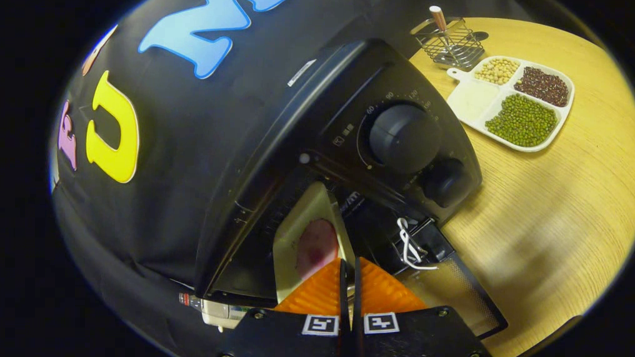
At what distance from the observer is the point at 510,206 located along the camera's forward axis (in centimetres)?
11.7

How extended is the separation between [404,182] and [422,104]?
0.181ft

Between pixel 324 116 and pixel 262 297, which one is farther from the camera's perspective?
pixel 262 297

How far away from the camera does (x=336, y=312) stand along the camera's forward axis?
7.3cm

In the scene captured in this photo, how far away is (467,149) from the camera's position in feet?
0.37

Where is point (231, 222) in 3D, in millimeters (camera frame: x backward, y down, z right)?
(-113, 30, -54)

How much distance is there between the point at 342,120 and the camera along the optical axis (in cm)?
8.7

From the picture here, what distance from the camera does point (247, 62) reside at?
1.024 feet

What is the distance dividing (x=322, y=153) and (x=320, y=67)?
5.1 cm

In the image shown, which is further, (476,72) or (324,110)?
(476,72)

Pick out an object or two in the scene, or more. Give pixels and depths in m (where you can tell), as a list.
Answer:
- wire basket [449,40]
- black electric oven [295,135]: 0.089 m
- cream tray [295,228]

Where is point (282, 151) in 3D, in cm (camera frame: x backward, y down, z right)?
(-9.3, -1.4, -1.7)

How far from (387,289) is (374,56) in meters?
0.13

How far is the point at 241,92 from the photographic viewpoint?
13.90 inches

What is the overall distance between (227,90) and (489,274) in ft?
1.67

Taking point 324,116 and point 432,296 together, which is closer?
point 324,116

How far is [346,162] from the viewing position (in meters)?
0.10

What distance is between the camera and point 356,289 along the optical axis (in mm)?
93
